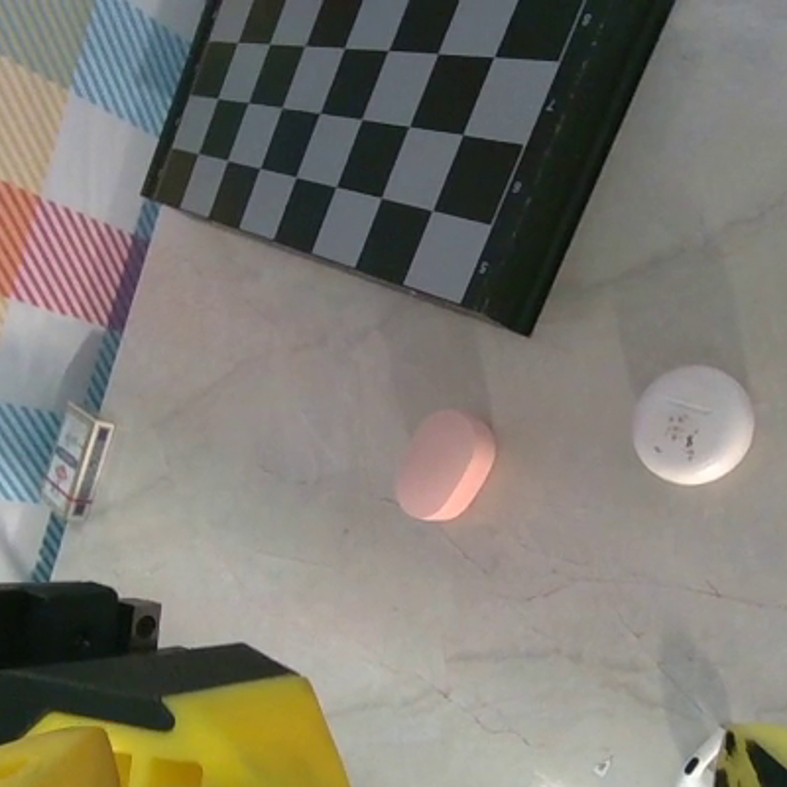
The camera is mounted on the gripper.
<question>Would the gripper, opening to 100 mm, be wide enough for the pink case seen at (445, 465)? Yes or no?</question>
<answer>Yes</answer>
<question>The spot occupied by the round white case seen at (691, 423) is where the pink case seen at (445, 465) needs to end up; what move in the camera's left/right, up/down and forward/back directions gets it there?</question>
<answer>Right by 96 mm, up by 16 mm, back by 74 mm</answer>
